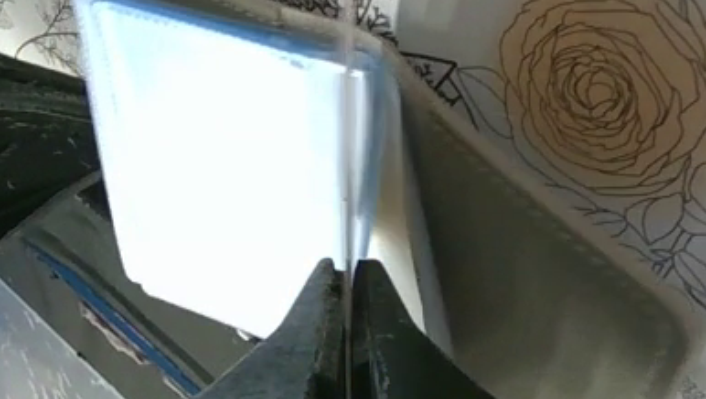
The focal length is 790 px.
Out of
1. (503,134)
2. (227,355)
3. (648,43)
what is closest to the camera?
(648,43)

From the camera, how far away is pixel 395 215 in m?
0.169

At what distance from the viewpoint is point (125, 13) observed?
0.562 feet

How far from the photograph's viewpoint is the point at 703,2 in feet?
0.363

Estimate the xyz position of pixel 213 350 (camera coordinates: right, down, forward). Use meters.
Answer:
(-0.050, 0.054, 0.286)

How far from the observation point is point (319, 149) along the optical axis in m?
0.167

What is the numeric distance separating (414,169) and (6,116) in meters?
0.101

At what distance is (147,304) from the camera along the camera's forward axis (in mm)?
309

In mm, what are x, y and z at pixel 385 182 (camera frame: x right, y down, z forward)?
(7, -4, 166)

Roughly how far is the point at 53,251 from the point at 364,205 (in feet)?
0.719

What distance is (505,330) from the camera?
176 millimetres

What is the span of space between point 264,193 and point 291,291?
0.030m

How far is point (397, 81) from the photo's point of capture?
15.6 centimetres

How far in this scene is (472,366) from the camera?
191 millimetres

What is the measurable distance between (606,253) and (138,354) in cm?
22.9

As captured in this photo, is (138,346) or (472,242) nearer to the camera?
(472,242)

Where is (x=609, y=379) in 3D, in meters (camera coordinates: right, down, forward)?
(0.052, 0.037, 0.161)

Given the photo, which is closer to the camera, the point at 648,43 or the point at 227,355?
the point at 648,43

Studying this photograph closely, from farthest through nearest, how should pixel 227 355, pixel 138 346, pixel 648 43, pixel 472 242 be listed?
pixel 138 346
pixel 227 355
pixel 472 242
pixel 648 43

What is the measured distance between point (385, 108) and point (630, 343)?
0.066m

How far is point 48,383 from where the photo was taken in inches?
18.10

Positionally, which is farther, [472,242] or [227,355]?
[227,355]

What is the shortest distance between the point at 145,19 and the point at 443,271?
3.39 inches
